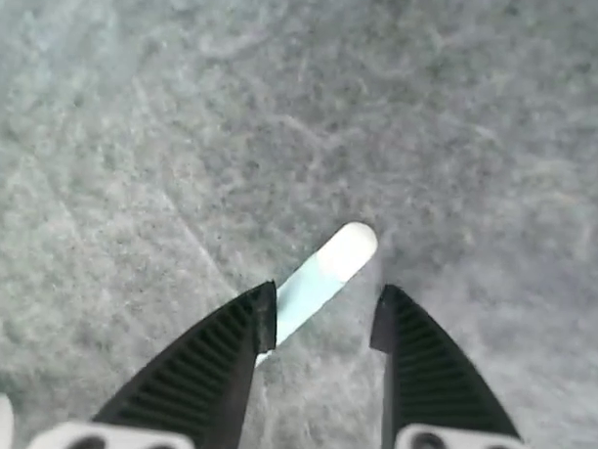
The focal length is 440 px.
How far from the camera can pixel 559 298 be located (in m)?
0.111

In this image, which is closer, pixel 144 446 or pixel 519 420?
pixel 144 446

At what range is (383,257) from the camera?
0.115 metres

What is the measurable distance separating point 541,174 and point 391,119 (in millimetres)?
37

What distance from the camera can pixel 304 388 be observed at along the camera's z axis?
5.26 inches

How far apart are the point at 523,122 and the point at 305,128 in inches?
1.97

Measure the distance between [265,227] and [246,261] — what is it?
0.012 m

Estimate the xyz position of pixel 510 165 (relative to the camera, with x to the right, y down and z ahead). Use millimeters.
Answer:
(50, -14, 102)

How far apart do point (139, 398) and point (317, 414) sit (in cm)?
6.7

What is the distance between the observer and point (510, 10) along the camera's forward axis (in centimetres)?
9.3

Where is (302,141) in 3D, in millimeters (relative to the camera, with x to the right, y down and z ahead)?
(1, -21, 109)

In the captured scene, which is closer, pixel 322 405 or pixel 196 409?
pixel 196 409

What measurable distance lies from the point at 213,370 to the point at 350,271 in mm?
44

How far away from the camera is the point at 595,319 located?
0.111 m

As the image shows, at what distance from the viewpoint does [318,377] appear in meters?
0.131

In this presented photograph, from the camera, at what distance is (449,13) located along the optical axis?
0.095m

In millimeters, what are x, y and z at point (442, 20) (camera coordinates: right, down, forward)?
(31, -44, 95)

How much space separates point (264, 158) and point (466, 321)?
0.069 metres

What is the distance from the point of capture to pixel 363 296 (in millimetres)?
120

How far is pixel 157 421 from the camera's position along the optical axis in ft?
0.266
